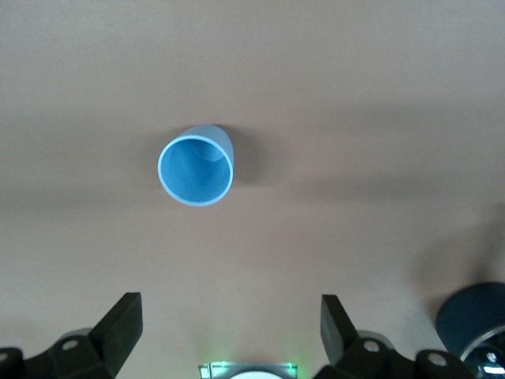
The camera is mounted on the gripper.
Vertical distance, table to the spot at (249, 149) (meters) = 0.000
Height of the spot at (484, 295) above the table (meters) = 0.023
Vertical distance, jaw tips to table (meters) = 0.275
